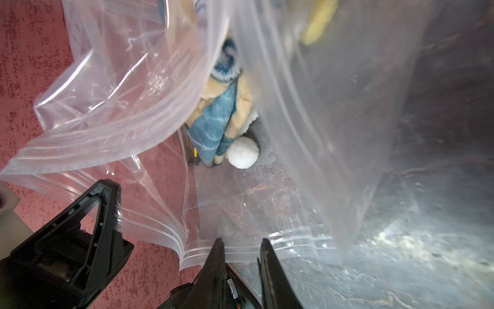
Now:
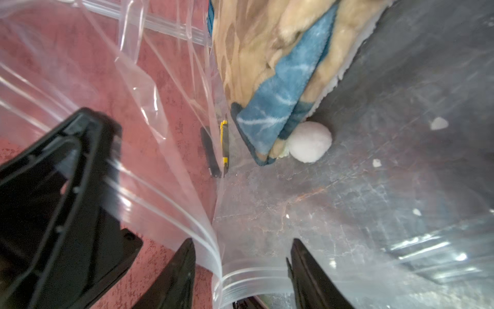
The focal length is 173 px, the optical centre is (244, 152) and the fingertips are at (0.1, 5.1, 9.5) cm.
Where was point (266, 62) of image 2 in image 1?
[197, 105]
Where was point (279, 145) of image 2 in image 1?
[219, 158]
